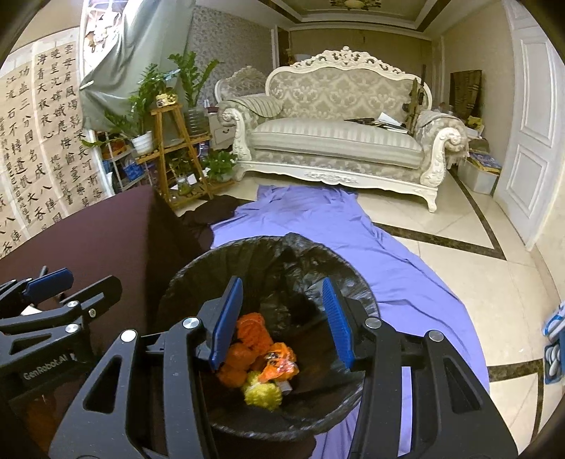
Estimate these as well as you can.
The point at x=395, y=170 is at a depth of 1292 mm.
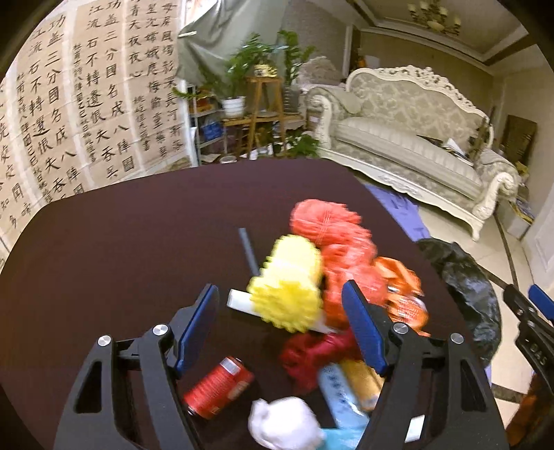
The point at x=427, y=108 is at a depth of 1374 mm.
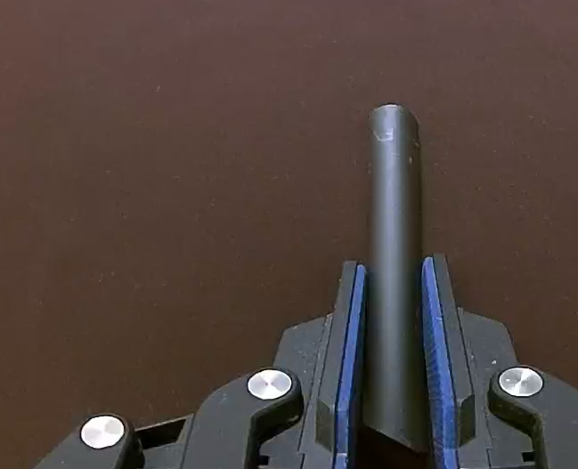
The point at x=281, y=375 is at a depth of 84 mm.
